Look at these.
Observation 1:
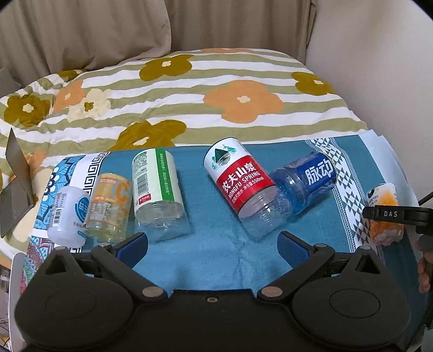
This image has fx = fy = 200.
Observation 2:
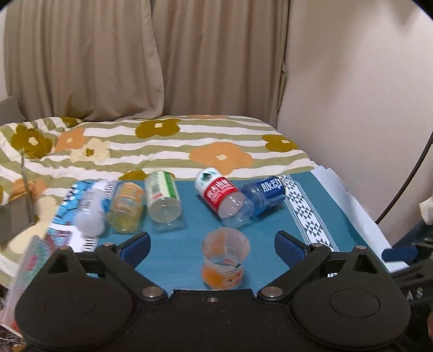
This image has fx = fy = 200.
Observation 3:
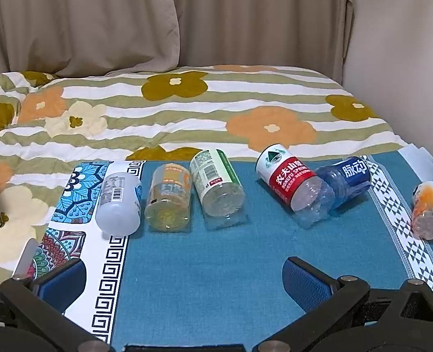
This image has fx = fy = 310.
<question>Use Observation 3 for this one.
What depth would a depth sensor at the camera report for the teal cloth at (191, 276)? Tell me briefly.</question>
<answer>It's 36.2 cm away.</answer>
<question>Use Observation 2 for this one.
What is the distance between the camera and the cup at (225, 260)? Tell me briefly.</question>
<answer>About 23.6 cm.</answer>
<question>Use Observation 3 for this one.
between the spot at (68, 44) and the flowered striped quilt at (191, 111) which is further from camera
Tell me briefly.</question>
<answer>That's the spot at (68, 44).</answer>
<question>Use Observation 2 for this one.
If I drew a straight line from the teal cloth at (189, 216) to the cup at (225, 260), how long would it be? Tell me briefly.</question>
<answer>approx 16.8 cm</answer>
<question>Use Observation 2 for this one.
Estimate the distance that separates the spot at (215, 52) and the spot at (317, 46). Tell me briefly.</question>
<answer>~68.8 cm</answer>
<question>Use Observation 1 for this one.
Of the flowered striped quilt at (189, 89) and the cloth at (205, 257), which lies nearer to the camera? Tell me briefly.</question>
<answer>The cloth is the nearer one.</answer>
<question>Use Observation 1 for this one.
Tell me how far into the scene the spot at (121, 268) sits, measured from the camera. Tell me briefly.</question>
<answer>Roughly 7.3 cm.</answer>
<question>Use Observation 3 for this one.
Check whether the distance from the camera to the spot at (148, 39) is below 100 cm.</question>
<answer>nope</answer>
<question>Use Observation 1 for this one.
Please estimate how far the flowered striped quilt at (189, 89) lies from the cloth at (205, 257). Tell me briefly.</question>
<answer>71.3 cm</answer>
